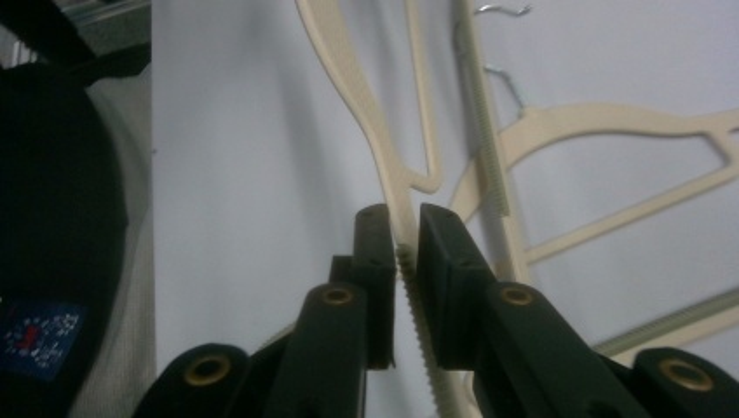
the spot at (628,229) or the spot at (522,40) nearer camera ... The spot at (628,229)
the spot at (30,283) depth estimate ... 24 centimeters
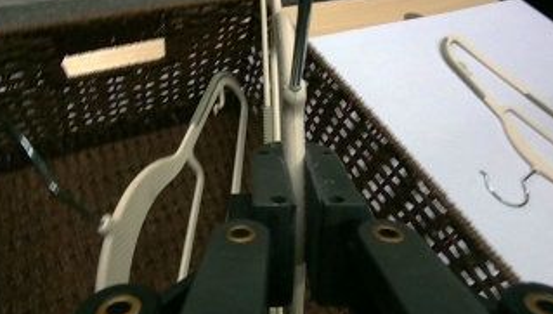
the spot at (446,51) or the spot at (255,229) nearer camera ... The spot at (255,229)
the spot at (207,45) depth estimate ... 32 centimeters
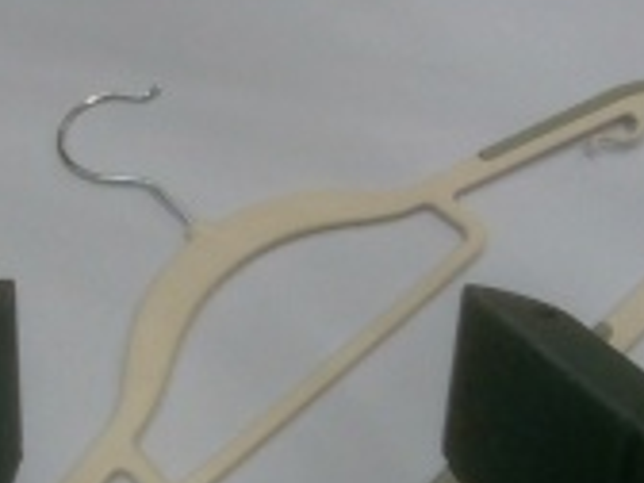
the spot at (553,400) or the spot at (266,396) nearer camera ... The spot at (553,400)
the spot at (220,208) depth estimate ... 31 centimeters
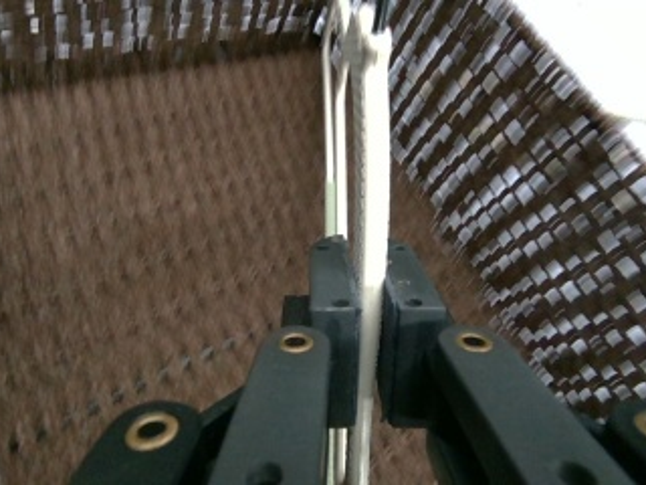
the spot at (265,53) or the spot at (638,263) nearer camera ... The spot at (638,263)
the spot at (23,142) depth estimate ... 22 centimeters
